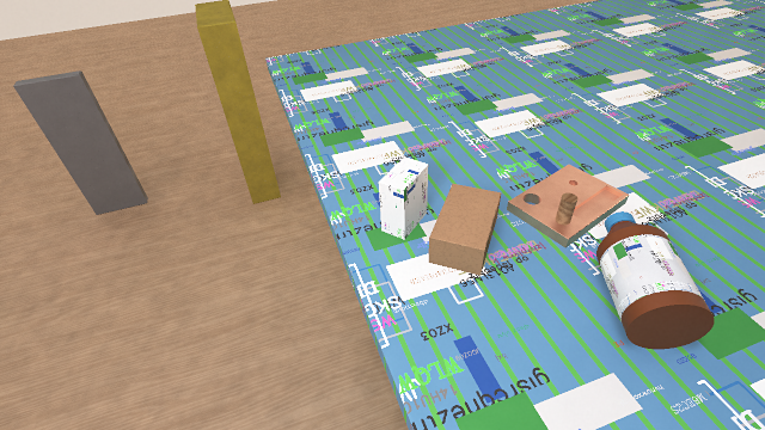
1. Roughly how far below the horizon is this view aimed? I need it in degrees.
42 deg
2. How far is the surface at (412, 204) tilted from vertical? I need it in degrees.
0 deg
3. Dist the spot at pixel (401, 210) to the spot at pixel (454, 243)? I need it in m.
0.075 meters
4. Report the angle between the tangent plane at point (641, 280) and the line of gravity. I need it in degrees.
51 deg
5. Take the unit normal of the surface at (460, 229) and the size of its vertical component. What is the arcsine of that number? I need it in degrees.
90 deg
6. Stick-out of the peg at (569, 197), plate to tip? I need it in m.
0.035 meters
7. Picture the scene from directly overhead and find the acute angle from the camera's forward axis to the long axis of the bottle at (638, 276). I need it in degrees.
7 deg
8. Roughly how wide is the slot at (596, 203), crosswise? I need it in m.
0.024 meters
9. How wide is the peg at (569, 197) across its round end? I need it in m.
0.017 meters
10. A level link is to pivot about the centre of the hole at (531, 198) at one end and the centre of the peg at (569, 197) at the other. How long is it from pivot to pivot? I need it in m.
0.049 meters
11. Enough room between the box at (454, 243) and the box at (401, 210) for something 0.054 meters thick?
no
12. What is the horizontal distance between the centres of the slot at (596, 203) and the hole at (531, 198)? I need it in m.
0.078 meters
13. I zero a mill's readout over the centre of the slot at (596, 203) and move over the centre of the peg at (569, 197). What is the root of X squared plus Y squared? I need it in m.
0.059 meters
